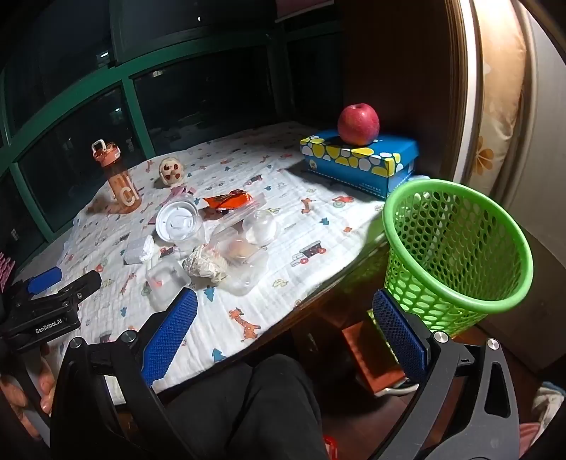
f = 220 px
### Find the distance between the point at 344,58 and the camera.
Approx. 42.1 centimeters.

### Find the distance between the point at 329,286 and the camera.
Approx. 29.4 centimeters.

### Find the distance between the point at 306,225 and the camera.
Approx. 36.4 centimeters.

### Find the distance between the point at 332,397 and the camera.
Approx. 56.4 centimeters.

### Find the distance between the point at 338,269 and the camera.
Approx. 28.3 centimeters.

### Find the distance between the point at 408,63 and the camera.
Approx. 29.8 centimeters.

